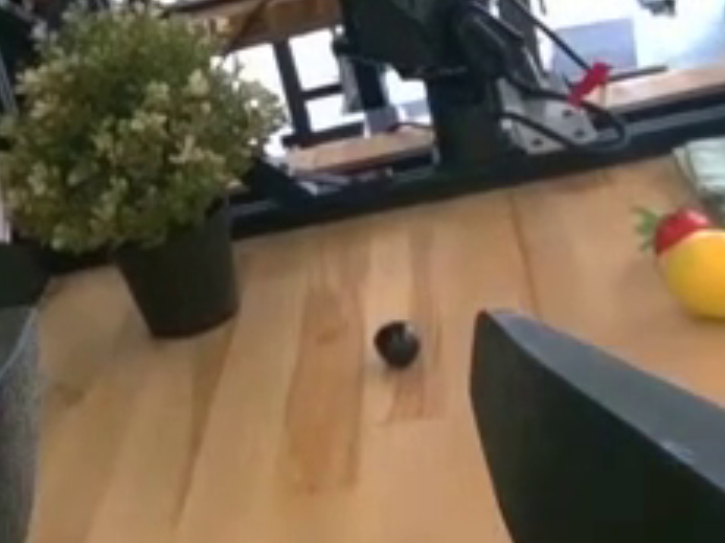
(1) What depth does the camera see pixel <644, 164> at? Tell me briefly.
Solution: It's roughly 76 cm from the lens.
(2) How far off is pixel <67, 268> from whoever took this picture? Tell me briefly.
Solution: 83 cm, roughly.
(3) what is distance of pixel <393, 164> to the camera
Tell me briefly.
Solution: I'd estimate 84 cm.
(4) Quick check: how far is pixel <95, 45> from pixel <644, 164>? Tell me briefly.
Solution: I'd say 40 cm.
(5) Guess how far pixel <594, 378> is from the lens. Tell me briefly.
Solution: It's 9 cm away.
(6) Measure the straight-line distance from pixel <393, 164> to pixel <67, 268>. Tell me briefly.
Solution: They're about 28 cm apart.
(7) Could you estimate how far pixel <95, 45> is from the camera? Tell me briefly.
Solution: It's 58 cm away.
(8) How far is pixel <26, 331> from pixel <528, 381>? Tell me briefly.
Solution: 5 cm or so.
